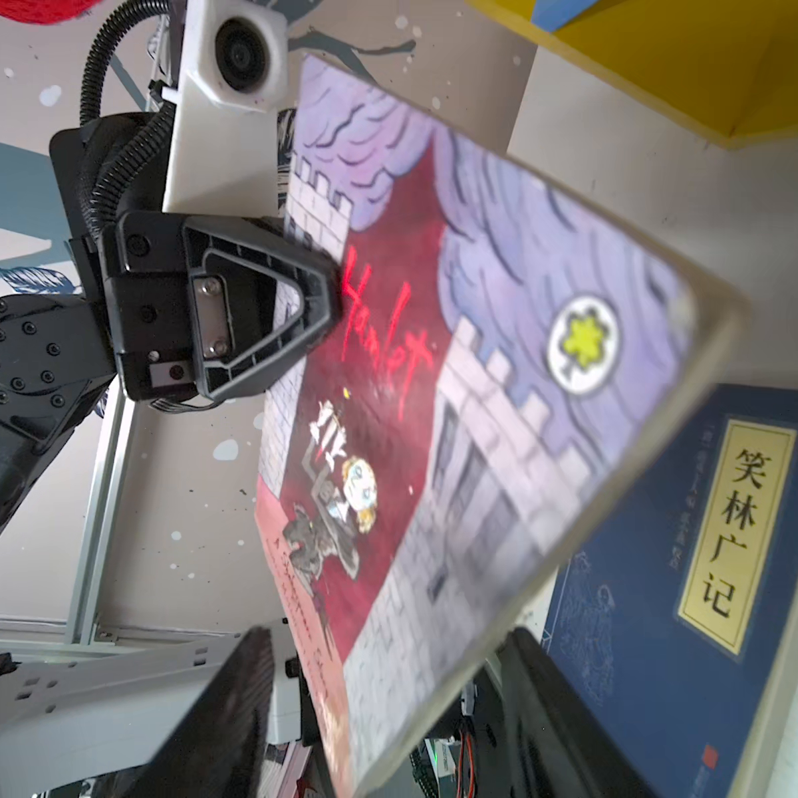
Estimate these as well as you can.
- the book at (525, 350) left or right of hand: right
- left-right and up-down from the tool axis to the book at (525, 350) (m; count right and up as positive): (0.025, 0.059)
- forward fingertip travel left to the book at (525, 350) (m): 0.010
